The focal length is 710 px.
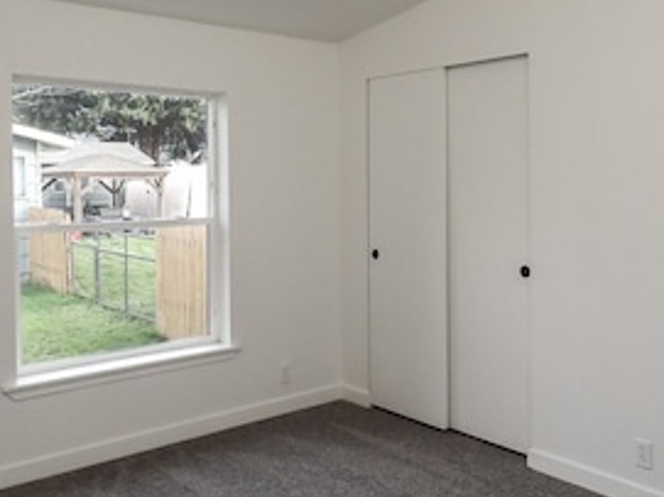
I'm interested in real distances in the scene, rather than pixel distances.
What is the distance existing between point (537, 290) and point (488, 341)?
20.4 inches

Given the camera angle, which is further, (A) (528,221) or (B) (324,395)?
(B) (324,395)

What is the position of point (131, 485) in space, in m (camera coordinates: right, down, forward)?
(-0.94, 1.10, 3.46)

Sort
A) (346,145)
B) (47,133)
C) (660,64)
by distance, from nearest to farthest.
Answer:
(660,64) < (47,133) < (346,145)

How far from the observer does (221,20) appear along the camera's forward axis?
12.8ft

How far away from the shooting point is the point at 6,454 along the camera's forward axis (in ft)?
11.4

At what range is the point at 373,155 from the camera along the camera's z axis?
14.4 ft

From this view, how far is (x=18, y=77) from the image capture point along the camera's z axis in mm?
3378

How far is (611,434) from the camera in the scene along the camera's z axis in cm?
329

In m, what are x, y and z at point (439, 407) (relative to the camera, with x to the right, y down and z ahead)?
(0.62, 0.89, 4.16)

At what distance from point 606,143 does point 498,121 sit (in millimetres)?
685

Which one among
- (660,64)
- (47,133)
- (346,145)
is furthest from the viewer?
(346,145)

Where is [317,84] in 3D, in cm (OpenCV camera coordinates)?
(-9, -107, 447)

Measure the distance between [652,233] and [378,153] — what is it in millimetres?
1793

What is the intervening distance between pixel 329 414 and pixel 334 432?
30 cm

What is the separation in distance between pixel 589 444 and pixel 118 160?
277 centimetres

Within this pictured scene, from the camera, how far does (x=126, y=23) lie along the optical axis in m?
3.63

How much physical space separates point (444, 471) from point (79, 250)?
85.3 inches

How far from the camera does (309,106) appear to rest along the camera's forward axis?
14.6 ft

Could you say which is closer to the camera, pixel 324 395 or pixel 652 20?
pixel 652 20

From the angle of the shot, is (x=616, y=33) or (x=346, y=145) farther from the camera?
(x=346, y=145)

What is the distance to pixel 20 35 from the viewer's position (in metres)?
3.30

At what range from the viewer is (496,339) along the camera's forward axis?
12.7 feet
